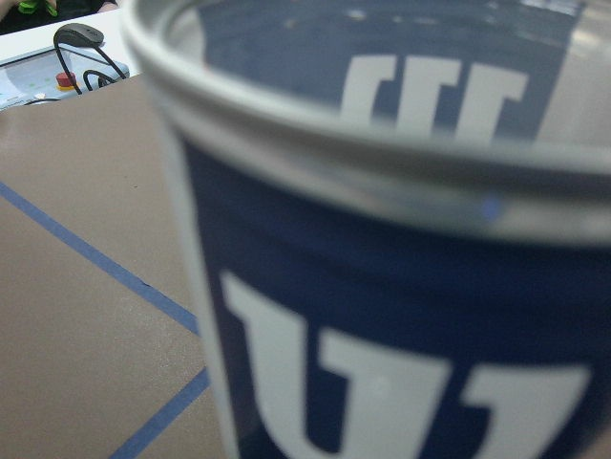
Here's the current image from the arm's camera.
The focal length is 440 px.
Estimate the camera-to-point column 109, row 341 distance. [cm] ~26.5 cm
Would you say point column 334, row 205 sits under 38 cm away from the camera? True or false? True
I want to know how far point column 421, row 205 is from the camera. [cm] ~14.9 cm
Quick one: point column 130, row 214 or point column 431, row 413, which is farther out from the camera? Point column 130, row 214
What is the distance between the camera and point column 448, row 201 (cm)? ~14.9 cm
